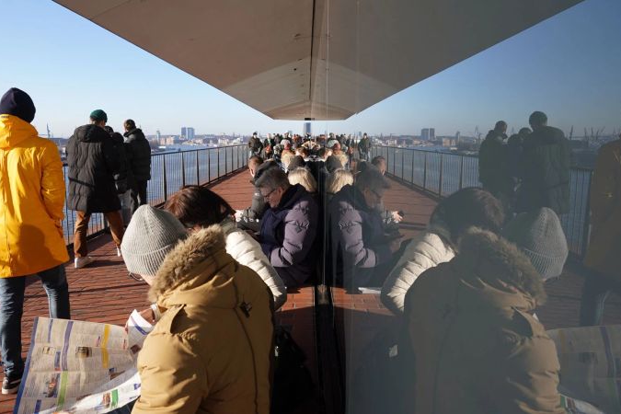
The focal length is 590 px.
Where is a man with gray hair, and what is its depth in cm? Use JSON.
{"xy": [288, 227], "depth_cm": 424.6}
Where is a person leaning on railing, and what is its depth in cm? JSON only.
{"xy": [20, 220], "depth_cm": 332.9}
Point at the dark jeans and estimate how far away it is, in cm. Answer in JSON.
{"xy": [16, 313], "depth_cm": 341.5}
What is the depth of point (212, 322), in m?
1.898
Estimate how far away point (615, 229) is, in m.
0.709
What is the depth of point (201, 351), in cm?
186.4
